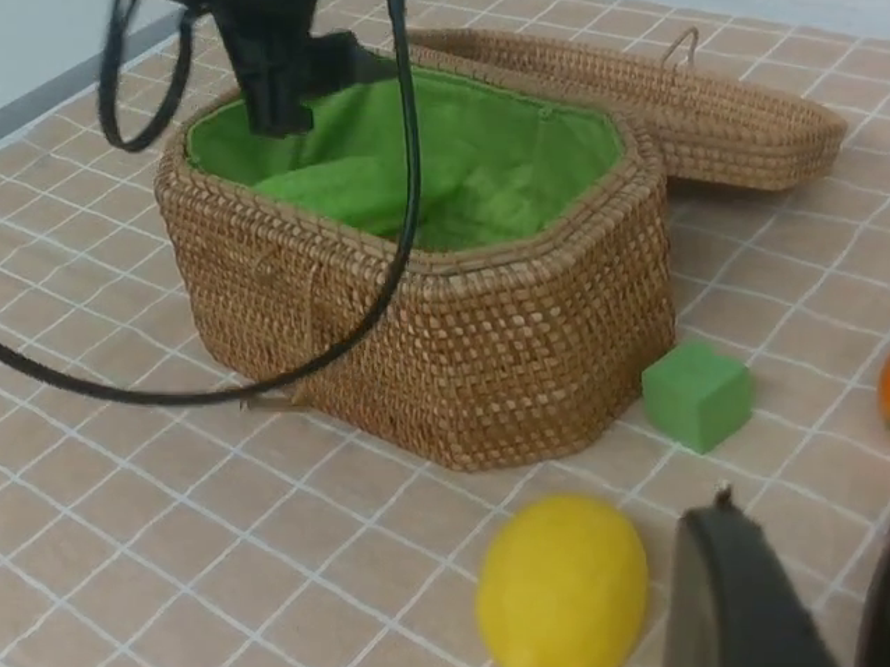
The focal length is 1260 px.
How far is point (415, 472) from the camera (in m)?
0.64
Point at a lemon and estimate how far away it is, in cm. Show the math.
Location: (564, 570)
Edges: (479, 578), (646, 606)
Apparent size = sqrt((646 - 479)^2 + (606 - 578)^2) = 169 px
Actual size: about 6.6 cm
Depth = focal length * actual size / apparent size = 1260 * 6.6 / 169 = 49.2 cm
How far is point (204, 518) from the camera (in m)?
0.64
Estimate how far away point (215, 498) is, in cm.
65.3
